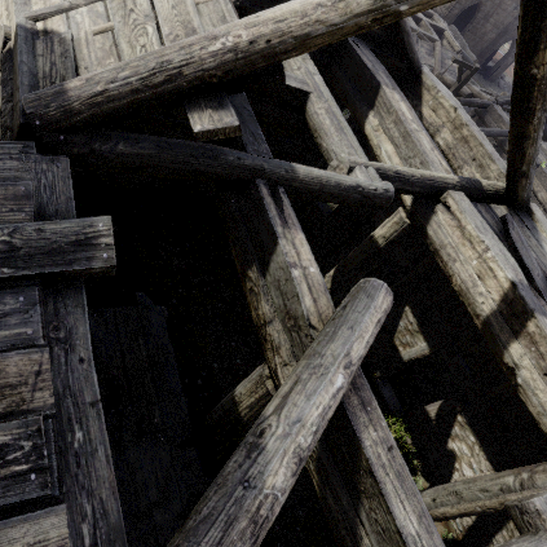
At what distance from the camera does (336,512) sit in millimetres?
3707

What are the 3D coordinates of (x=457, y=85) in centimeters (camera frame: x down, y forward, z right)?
(-853, 2113, 828)

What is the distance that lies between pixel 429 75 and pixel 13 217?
1068 cm

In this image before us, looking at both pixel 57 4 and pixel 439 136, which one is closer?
pixel 57 4

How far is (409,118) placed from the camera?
856 cm

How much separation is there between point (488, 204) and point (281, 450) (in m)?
7.16

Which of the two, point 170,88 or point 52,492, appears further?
point 170,88

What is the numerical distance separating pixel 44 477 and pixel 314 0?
4.34 metres

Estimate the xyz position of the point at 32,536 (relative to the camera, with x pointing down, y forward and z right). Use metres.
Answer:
(1.45, 2.03, -1.33)

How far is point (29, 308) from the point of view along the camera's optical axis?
2.73 metres

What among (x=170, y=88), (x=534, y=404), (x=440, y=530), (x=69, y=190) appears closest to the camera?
(x=69, y=190)

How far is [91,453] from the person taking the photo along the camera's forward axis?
2421mm

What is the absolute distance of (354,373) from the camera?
3.62 m

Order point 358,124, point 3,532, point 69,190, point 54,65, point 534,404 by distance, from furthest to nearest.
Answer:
point 358,124, point 534,404, point 54,65, point 69,190, point 3,532

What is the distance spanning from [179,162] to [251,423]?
317 cm

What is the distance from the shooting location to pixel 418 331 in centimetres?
1108

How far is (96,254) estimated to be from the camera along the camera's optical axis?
3020mm

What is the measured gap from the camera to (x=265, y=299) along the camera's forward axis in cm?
462

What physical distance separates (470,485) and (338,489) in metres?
4.56

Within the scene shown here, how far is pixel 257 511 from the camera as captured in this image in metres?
2.36

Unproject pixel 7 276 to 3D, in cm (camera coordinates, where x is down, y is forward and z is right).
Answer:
(2, 272, -189)

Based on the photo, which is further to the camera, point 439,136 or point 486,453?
point 439,136

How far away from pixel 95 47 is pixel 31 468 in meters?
4.28
